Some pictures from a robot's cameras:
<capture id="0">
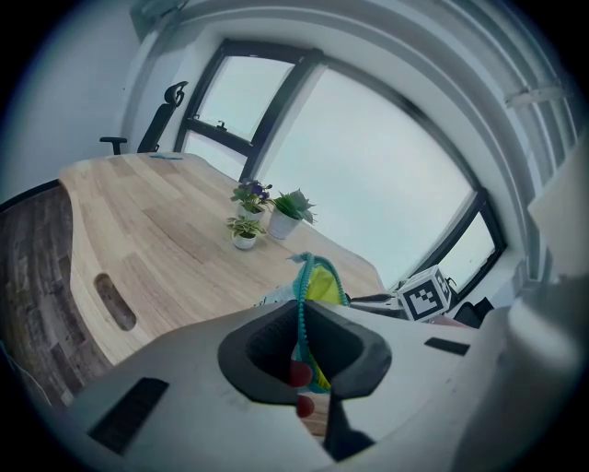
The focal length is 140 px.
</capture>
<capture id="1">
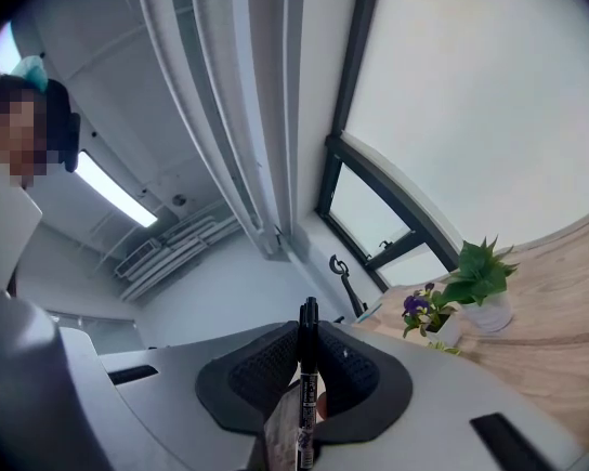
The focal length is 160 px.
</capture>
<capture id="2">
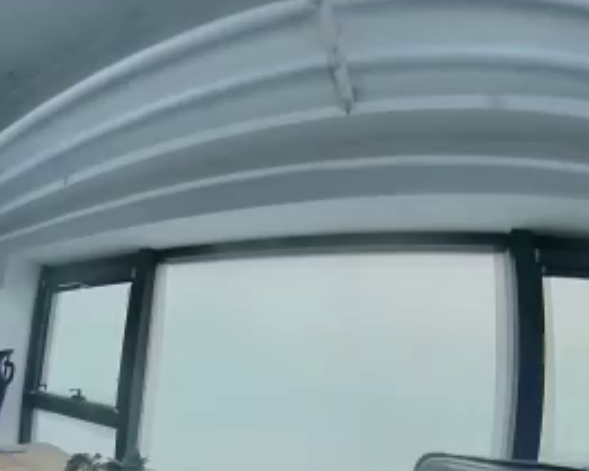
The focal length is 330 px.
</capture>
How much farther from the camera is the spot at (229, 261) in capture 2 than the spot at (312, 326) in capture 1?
1.508m
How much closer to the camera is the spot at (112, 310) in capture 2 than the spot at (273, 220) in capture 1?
0.487m
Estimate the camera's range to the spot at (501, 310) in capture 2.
1.229m
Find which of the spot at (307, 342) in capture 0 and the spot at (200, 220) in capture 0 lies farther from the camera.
the spot at (200, 220) in capture 0
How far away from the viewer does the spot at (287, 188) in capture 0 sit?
1.039m
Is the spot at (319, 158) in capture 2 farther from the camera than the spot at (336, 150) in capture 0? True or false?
true
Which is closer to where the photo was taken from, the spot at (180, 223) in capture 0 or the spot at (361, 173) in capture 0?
the spot at (180, 223) in capture 0
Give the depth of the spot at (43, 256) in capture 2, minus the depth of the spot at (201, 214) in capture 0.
1.390m
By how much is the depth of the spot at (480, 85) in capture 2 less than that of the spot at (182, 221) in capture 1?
1.552m
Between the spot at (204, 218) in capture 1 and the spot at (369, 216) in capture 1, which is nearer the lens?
the spot at (369, 216) in capture 1
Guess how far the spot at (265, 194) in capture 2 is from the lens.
1.295m
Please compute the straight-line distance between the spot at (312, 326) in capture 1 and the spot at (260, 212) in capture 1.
1.680m
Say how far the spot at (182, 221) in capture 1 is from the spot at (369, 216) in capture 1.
2.854m
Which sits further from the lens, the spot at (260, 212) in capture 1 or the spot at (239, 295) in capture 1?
the spot at (239, 295) in capture 1
